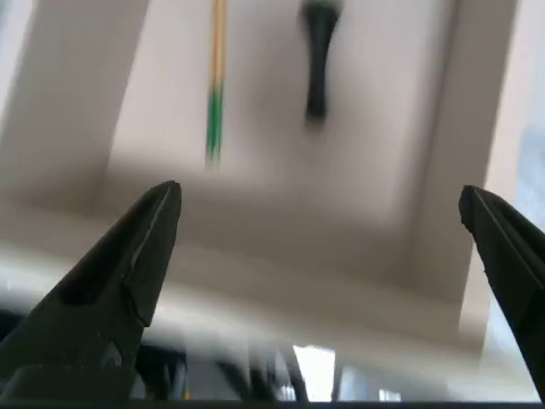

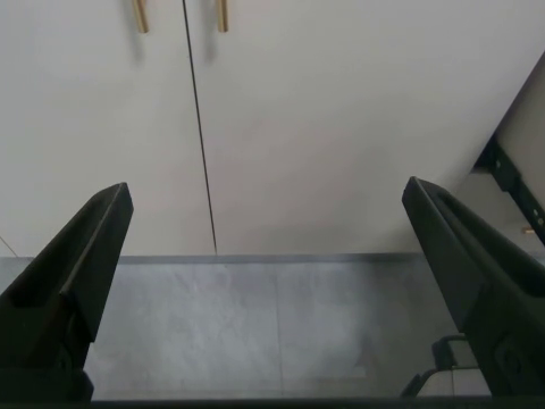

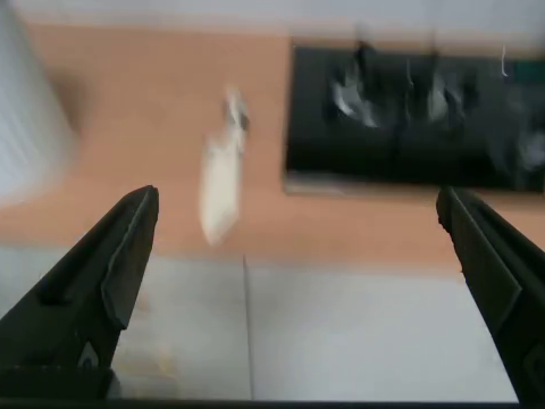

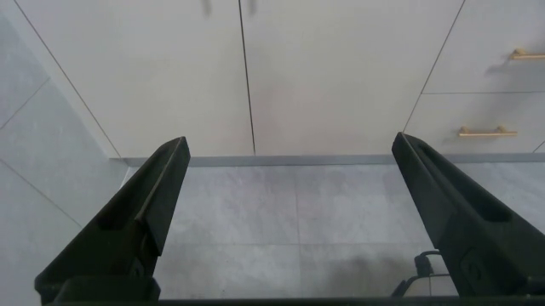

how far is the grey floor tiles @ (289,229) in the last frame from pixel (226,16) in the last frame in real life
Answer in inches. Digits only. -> 22.4
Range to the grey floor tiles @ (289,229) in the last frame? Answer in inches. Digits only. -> 31.2
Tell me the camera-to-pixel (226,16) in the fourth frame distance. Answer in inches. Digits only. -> 19.7
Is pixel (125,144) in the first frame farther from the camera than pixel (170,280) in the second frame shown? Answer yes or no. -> no
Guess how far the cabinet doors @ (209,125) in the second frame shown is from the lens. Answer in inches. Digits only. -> 18.5
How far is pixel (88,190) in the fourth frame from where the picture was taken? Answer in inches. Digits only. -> 29.4
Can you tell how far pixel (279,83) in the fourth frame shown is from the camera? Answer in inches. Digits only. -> 24.3
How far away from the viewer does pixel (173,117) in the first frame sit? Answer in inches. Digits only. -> 16.2
